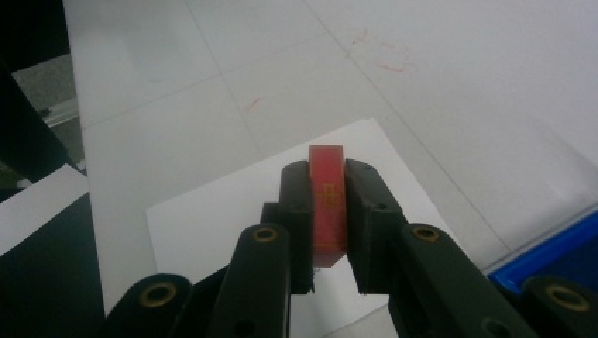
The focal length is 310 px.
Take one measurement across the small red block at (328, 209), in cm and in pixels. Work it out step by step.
Actual size ≈ 4.0 cm
Opposite edges: (326, 145), (330, 264)
Apparent size = √((330 - 326)² + (264 - 145)²) = 119 px
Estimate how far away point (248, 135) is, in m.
0.202
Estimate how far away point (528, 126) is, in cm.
18.9
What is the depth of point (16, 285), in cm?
18.0
